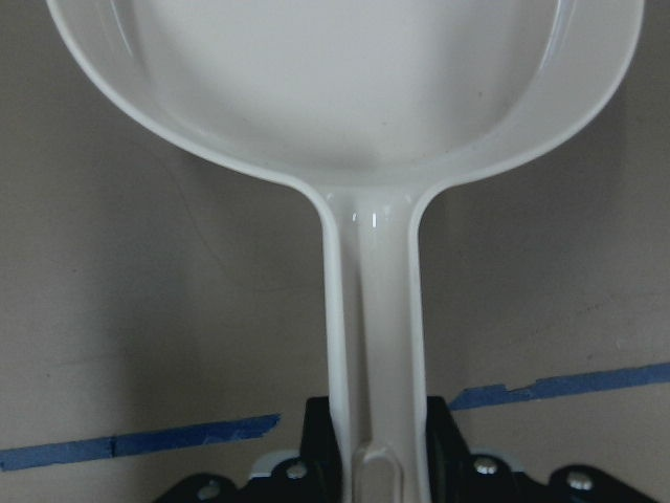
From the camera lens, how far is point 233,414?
0.748 ft

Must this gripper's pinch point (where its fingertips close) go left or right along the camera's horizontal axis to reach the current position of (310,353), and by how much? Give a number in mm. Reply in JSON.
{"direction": "left", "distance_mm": 25}

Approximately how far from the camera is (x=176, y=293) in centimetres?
22.4

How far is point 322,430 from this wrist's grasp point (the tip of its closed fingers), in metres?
0.032

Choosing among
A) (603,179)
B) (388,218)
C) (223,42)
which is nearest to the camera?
(388,218)

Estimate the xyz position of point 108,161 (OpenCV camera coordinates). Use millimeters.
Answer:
(-104, -41, 220)

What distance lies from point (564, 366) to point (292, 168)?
0.163 meters

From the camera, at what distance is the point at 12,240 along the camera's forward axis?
0.715ft

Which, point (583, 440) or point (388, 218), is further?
point (583, 440)

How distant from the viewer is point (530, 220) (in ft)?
0.770

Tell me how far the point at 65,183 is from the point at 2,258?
44 mm

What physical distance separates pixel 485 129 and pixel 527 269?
70 mm

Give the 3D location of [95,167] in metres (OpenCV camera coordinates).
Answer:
(-0.109, -0.039, 0.219)

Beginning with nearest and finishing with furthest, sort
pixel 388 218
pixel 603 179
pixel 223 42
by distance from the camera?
pixel 388 218 → pixel 223 42 → pixel 603 179

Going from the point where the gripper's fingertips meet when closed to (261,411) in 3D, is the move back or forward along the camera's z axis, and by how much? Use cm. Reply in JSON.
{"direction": "forward", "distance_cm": 6.9}

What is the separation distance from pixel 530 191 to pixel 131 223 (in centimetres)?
18.8

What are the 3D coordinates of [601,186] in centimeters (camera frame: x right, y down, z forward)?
(12.9, -3.3, 23.7)

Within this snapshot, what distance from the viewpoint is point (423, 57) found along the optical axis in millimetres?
224

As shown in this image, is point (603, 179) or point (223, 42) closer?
point (223, 42)

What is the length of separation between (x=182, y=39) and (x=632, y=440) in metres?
0.287

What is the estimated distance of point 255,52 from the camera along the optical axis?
0.713ft

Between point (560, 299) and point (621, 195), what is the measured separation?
0.193 ft

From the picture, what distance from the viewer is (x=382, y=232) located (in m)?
0.159

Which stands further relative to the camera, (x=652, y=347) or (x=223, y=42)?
(x=652, y=347)

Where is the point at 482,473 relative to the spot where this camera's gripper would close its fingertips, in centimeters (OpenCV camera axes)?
(2.0, -0.8, -5.0)

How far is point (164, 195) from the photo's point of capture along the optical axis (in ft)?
0.728

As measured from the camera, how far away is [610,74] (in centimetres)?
17.6
